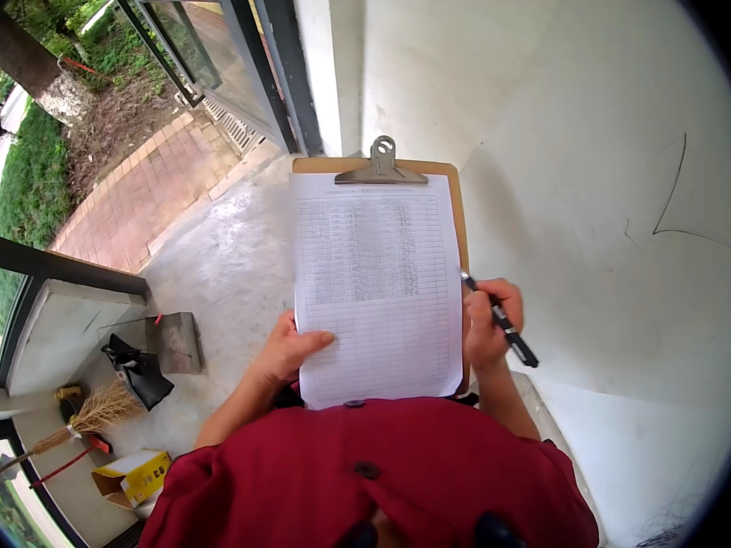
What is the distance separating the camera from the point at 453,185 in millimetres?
364

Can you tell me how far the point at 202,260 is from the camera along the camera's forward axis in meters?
1.480

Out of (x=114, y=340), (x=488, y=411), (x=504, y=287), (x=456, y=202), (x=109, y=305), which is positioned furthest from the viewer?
(x=109, y=305)

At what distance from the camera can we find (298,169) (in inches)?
13.00

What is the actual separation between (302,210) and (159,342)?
154.4cm

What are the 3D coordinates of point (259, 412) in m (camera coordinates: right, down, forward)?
(-0.132, 0.179, 0.310)

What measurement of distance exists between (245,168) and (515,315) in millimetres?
2119

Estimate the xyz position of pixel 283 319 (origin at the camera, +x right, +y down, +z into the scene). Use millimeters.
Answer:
(-101, 56, 332)

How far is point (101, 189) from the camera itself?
7.816 ft

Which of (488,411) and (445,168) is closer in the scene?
(488,411)

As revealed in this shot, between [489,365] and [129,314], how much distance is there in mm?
1805

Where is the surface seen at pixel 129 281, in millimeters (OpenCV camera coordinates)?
(-1357, 49, 1203)

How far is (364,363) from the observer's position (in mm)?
331

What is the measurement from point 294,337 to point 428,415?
170 mm

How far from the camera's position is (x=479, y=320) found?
0.275 m

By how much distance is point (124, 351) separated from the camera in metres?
0.881

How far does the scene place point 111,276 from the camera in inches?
42.73

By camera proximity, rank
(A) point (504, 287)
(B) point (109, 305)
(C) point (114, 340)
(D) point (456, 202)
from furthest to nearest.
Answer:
(B) point (109, 305) > (C) point (114, 340) > (D) point (456, 202) > (A) point (504, 287)

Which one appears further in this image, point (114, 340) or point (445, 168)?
point (114, 340)

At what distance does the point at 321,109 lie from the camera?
1.146 metres

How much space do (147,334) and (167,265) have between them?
1.569ft

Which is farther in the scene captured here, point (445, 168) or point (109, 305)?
point (109, 305)

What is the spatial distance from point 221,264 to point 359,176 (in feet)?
4.585
